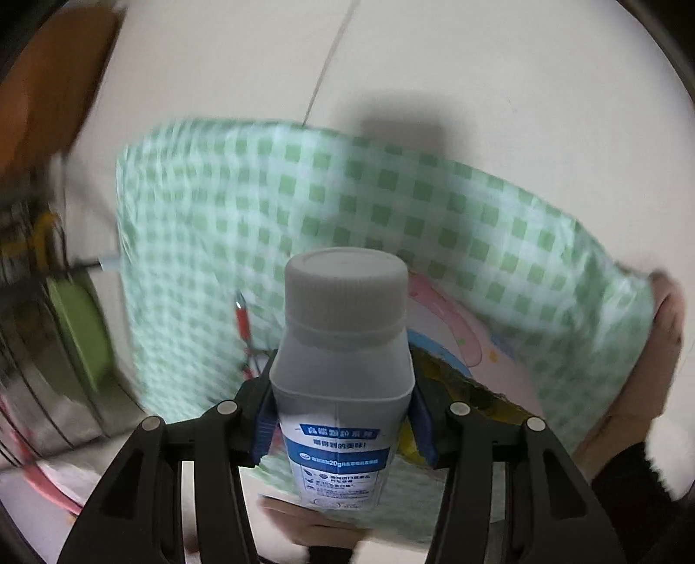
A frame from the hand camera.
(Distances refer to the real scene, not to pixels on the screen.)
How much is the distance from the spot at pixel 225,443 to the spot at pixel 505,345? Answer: The spot at pixel 225,443 and the spot at pixel 505,345 are 8.1 inches apart.
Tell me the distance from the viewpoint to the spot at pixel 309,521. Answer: Relative to the camera, the spot at pixel 309,521 sits at a depth of 15.1 inches.
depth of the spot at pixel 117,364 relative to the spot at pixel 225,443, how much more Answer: Measured from the camera, the spot at pixel 117,364 sits behind the spot at pixel 225,443 by 17.6 inches.
